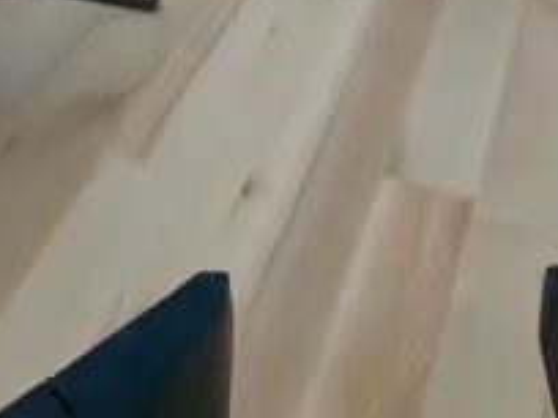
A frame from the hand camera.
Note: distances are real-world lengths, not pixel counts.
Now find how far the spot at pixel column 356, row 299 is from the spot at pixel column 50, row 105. 19.0 cm
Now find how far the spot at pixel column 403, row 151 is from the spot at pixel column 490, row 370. 12.3 cm
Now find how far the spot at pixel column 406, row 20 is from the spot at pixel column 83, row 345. 26.2 cm
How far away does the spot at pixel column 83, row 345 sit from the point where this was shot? 35.9 cm
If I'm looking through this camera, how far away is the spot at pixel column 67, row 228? 39.8 cm
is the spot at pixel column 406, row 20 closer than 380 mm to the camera no
